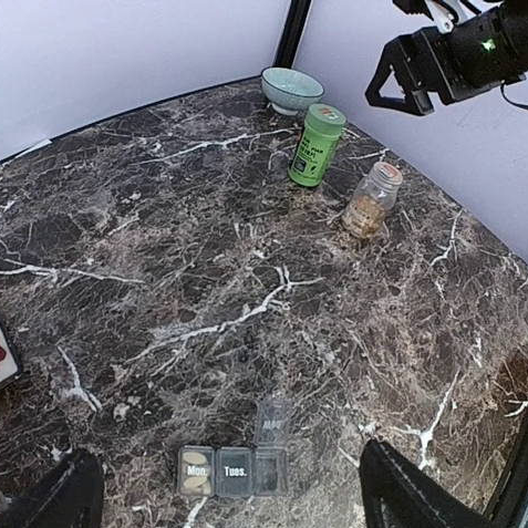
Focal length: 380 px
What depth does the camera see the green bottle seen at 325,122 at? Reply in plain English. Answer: Somewhere near 0.428 metres.
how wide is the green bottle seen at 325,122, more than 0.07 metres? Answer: nope
